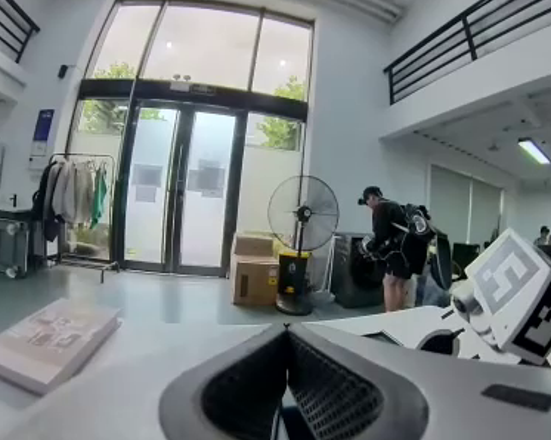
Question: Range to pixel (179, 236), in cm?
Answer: roughly 308.7 cm

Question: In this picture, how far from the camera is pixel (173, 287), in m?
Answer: roughly 2.668 m

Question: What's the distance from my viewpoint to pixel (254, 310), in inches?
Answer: roughly 90.8 in

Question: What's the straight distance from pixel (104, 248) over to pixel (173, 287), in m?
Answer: roughly 1.328 m

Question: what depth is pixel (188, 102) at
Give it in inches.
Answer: roughly 114.9 in

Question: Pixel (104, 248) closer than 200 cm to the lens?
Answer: no

